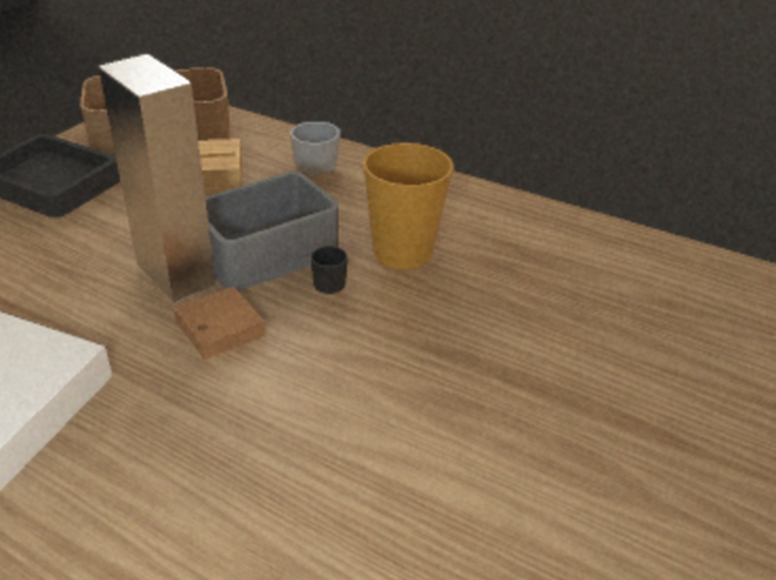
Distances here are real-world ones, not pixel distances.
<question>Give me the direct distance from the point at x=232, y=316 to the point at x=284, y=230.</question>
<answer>4 in</answer>
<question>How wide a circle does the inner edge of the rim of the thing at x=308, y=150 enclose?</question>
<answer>2 in</answer>
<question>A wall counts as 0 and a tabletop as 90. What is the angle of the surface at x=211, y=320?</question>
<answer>88 deg</answer>
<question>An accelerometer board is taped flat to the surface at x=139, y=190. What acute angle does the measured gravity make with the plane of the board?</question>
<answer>0 deg</answer>
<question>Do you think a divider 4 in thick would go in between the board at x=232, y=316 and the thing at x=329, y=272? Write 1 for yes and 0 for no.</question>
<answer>0</answer>
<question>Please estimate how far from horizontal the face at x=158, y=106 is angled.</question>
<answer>90 deg</answer>
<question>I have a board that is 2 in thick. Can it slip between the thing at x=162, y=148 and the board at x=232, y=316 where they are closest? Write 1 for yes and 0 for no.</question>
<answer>0</answer>
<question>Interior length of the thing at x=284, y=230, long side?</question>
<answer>5 in</answer>
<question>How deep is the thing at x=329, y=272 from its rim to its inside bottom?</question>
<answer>1 in</answer>
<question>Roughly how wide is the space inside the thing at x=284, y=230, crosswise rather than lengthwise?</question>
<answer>3 in</answer>
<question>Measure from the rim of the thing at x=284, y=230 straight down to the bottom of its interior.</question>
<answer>2 in</answer>
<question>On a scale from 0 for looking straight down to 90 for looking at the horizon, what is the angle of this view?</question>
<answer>53 deg</answer>
